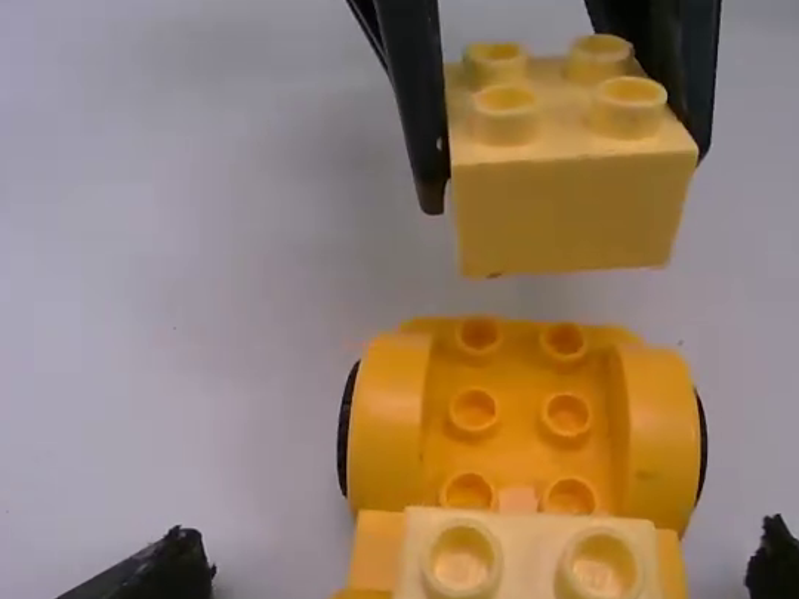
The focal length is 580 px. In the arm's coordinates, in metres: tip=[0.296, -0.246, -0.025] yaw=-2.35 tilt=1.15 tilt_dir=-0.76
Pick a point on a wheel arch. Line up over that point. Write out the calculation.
Wheel arch: pixel (389, 423)
Going straight down, the gripper lands at: (475, 564)
Offset right in the picture ≈ -0.013 m
Offset up in the picture ≈ 0.016 m
Picture right, in the arm's axes = (cos(yaw), sin(yaw)) = (cos(-2.35), sin(-2.35)) = (-0.703, -0.711)
Picture up, in the arm's axes = (-sin(yaw), cos(yaw)) = (0.711, -0.703)
Move = offset right × picture right + offset up × picture up = -0.013 × (-0.703, -0.711) + 0.016 × (0.711, -0.703) = (0.021, -0.002) m
New position = tip + move = (0.296, -0.246) + (0.021, -0.002) = (0.317, -0.248) m
Distance to move = √(0.021² + (-0.002)²) = 0.021 m
Lined up to begin with (within 0.02 m)? 0.021 ≥ 0.02, so no
